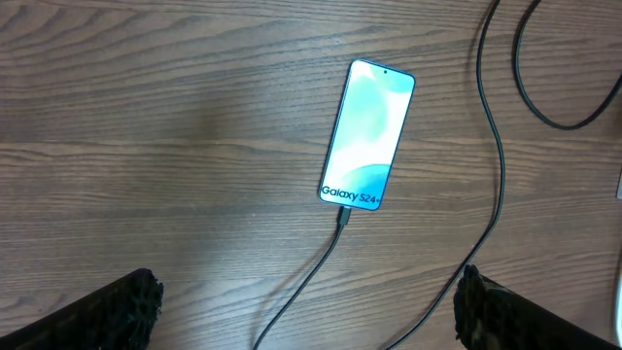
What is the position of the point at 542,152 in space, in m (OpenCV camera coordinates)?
(0.297, -0.030, 0.403)

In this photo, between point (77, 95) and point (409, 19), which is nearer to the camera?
point (77, 95)

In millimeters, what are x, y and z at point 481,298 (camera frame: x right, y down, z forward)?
(46, 34, 85)

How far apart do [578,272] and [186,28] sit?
0.608 m

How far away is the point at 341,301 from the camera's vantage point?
400 millimetres

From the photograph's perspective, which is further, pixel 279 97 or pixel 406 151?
pixel 406 151

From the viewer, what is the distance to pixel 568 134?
0.404 m

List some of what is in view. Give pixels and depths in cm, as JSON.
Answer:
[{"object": "phone", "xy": [368, 134], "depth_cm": 34.9}, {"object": "charger", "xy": [502, 169], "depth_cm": 38.3}]

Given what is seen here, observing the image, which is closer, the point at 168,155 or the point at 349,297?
the point at 168,155

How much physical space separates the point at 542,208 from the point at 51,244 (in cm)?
59.1

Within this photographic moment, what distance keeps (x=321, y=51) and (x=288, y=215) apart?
18.2 centimetres

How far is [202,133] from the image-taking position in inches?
12.86

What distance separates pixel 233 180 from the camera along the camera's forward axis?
13.50 inches

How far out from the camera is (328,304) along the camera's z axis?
0.397 m

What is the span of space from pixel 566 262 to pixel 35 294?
672 mm

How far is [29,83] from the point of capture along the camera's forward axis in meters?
0.291

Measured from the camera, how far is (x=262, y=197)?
35.3 centimetres

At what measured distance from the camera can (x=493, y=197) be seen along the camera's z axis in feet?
1.329
